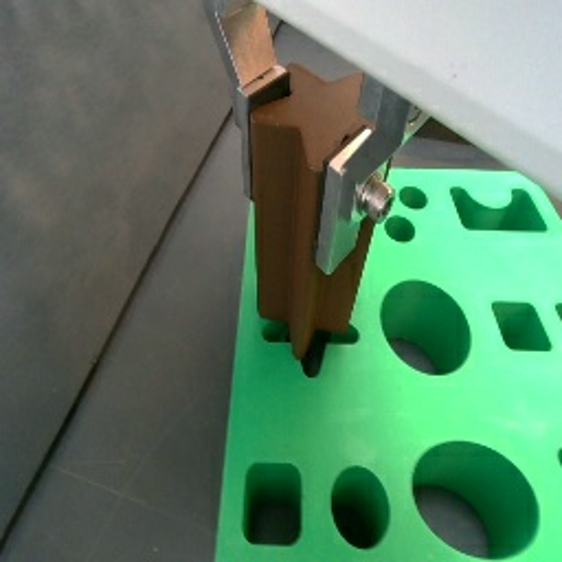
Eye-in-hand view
1. How far back from the point at 380,440 is the point at 459,176 along the optical axis? (Unit: m)
Approximately 0.106 m
2. is the green board located at 334,431 further away than 0.33 m from cam
Yes or no?
No
3. How far off is the point at 510,541 from whoever took this picture? (Unit: m)
Approximately 0.169 m
4. What is the true 3D distance from the point at 510,541 to the green board located at 334,431? (Unit: m)
Approximately 0.095 m
5. How far into the scene is the point at 31,218, counting from the camera? (Unit: m)
Approximately 0.238 m
6. In this image, is the point at 260,383 over 0.4 m away from the camera? Yes or no?
No
7. Say the depth of the point at 209,530. (Unit: m)
Approximately 0.196 m
